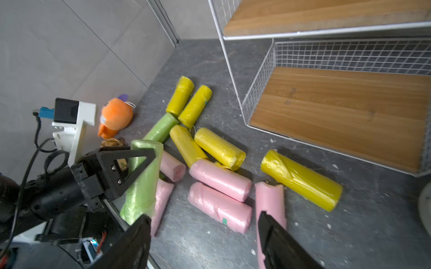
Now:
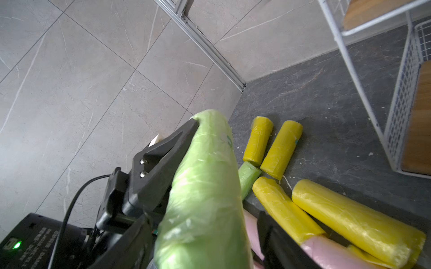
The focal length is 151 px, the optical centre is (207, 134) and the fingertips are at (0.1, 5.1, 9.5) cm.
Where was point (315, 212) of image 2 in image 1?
[204, 146]
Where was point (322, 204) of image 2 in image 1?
[209, 141]
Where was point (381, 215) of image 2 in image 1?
[232, 145]
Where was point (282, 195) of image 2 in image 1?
[189, 137]
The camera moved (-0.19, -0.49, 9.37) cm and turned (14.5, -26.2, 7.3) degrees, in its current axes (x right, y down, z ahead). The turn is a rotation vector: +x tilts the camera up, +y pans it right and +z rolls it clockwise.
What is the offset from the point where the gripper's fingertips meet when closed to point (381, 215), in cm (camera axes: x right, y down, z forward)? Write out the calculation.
Match in image 1: (232, 145)
Lens distortion: small
Without the rotation = (232, 145) rotated by (-14.5, 26.2, -7.3) degrees = (324, 183)
Disparity in x = 324 - 381 = -57 px
Pixels from centre = 324 - 207 = 117 px
Depth = (focal length × move right - pixels from centre × move ahead) / disparity = (151 × (-0.19) - 117 × 9.37) / (-57) = (-28.69 - 1096.29) / (-57) = -1124.98 / (-57) = 19.7 cm
Right of the camera ≈ 22.8 cm
Down from the camera ≈ 9.8 cm
Offset = (right, down, depth) - fingertips = (22.8, 9.8, 19.7) - (0.1, 5.1, 9.5) = (22.7, 4.7, 10.2) cm
Between the fingers? no
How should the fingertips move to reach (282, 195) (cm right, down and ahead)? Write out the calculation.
Match in image 1: (189, 137)
Lens distortion: small, but non-square pixels can throw off triangulation
Depth ≈ 30.4 cm
Right of the camera ≈ 15.1 cm
Down from the camera ≈ 11.4 cm
Offset = (right, down, depth) - fingertips = (15.1, 11.4, 30.4) - (0.1, 5.1, 9.5) = (15.0, 6.3, 20.9) cm
Between the fingers? no
